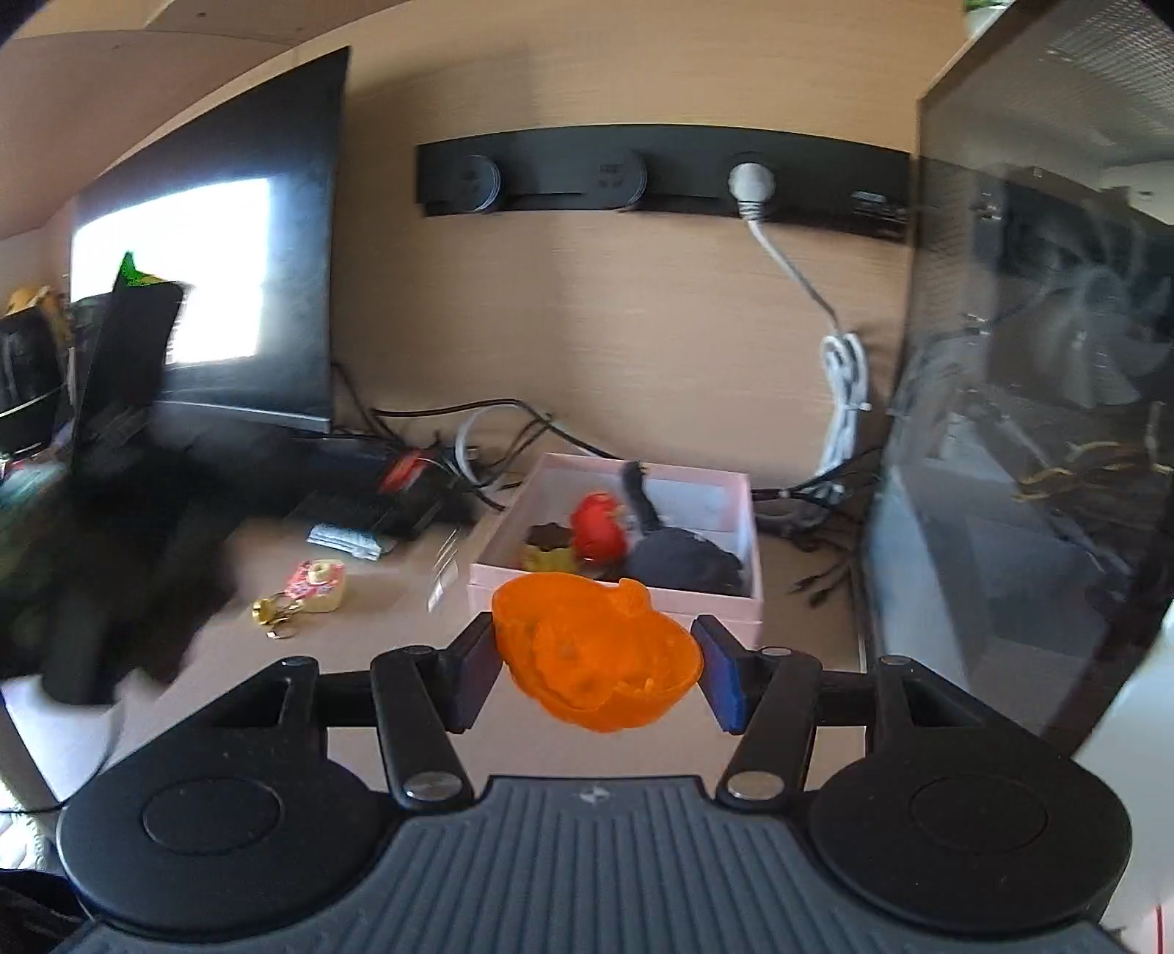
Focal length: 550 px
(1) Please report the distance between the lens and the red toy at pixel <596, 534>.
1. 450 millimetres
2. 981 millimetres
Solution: 1
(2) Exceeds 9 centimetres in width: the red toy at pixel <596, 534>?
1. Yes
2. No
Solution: 2
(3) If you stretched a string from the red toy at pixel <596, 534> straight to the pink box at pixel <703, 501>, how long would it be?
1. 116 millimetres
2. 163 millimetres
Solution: 1
